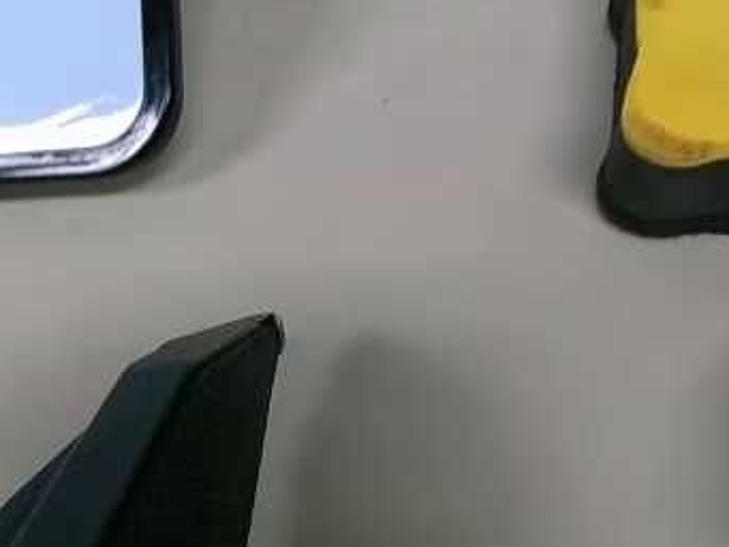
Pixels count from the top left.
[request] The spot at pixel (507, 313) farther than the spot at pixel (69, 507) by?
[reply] 5.6 cm
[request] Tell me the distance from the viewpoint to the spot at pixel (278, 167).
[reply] 13.7 cm
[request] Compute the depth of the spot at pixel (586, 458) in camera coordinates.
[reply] 10.7 cm
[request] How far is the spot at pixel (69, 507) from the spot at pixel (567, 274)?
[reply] 7.7 cm
